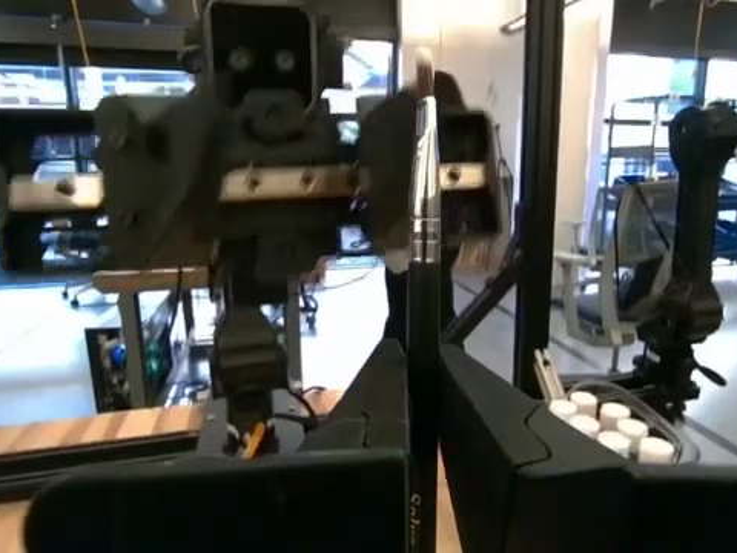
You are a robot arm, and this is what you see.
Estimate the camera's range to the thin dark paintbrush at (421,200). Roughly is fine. It's about 10 cm away.
